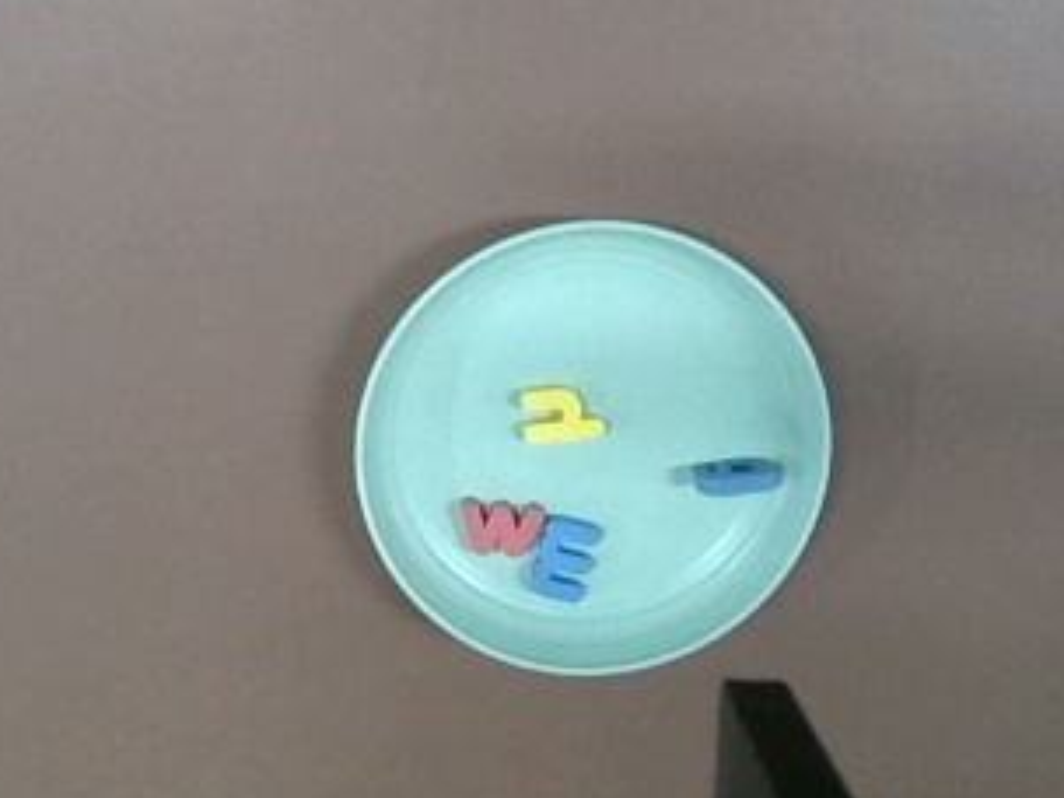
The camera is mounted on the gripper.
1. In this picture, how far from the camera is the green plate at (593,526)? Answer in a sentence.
By my estimate, the green plate at (593,526) is 59.3 cm from the camera.
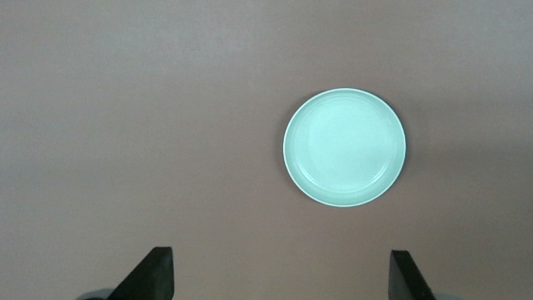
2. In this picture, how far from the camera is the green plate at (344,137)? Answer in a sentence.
By my estimate, the green plate at (344,137) is 61.6 cm from the camera.
